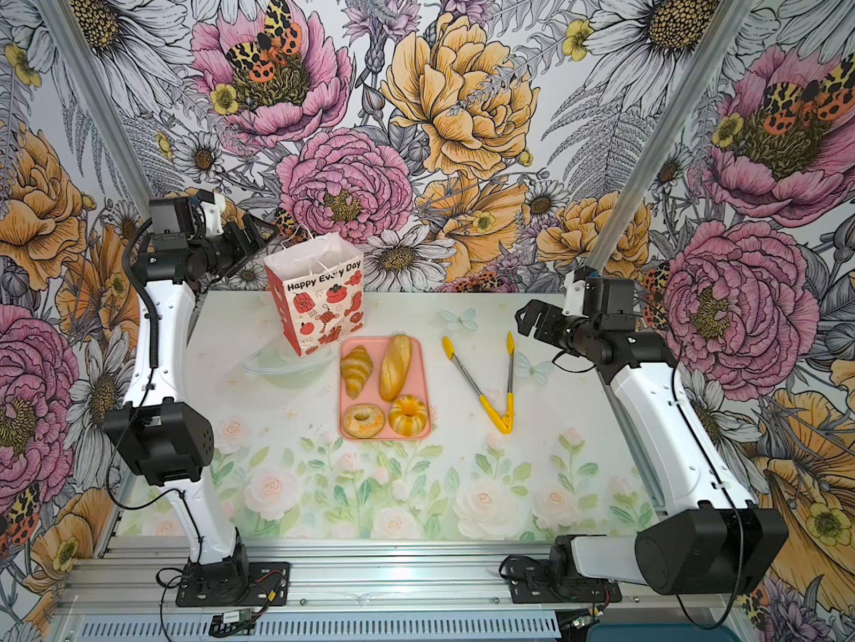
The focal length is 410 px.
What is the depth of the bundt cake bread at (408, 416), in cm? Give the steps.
Edges: (408, 394), (408, 438)
Actual size ≈ 10.0 cm
Size in the image = 438 - 394 = 44 px
Depth = focal length * actual size / size in the image = 410 * 10.0 / 44 = 93.2 cm
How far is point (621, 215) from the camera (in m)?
1.045
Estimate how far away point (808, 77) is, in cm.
61.9
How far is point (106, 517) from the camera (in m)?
0.881
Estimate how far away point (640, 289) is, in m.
1.002
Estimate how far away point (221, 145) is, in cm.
92.4
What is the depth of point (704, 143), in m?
0.811
